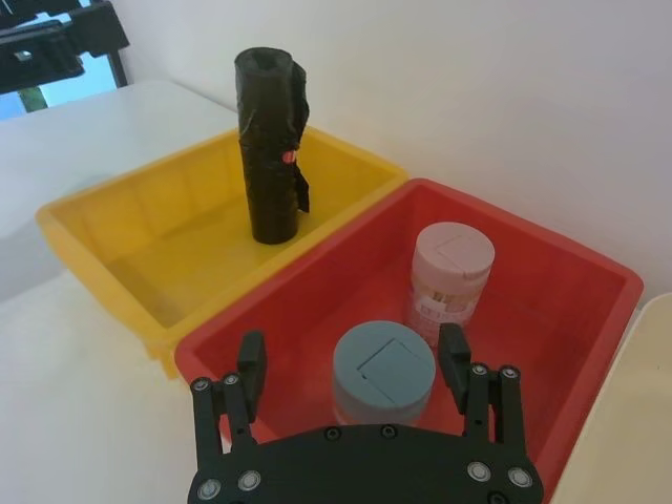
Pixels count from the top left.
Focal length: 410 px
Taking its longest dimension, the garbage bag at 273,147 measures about 15.6 centimeters.
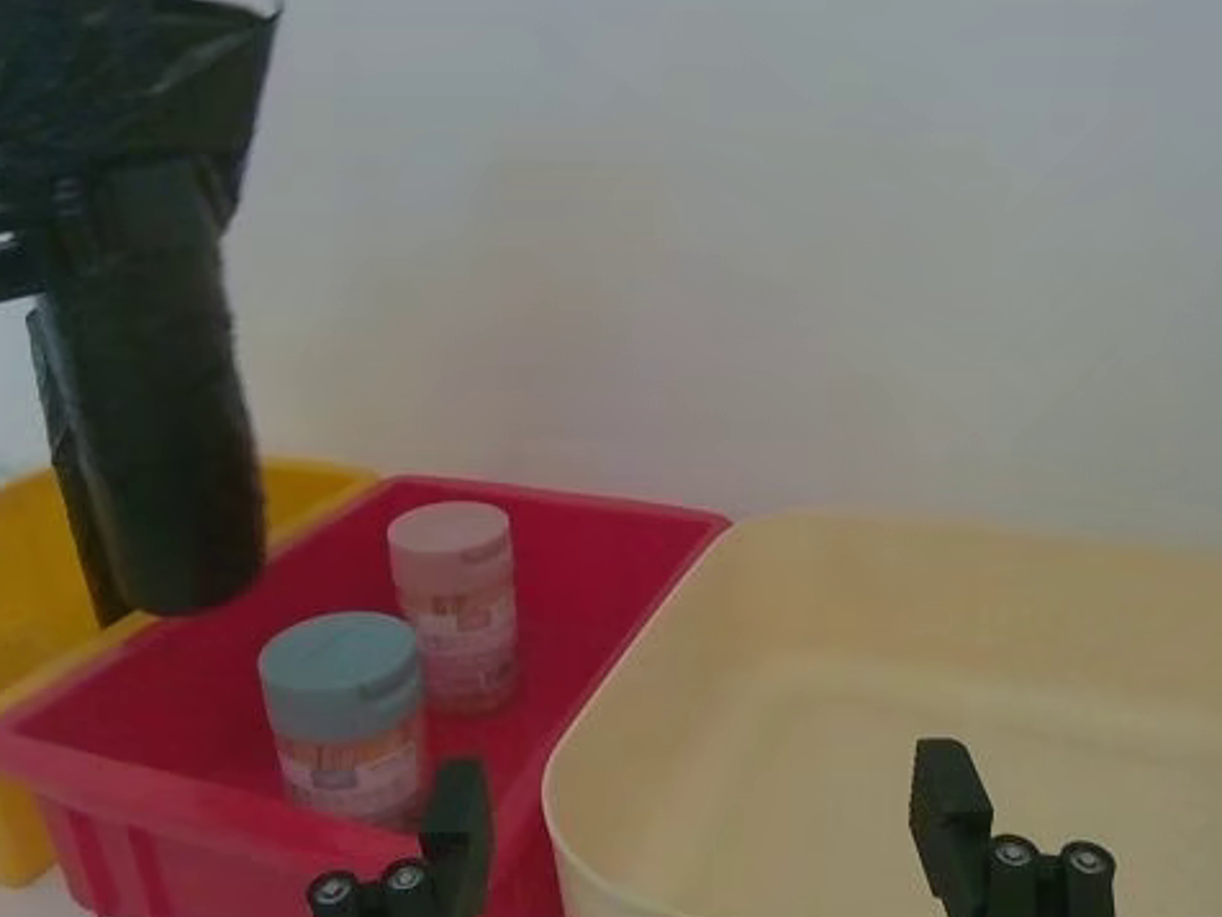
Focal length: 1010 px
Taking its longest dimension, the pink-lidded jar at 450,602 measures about 8.6 centimeters.
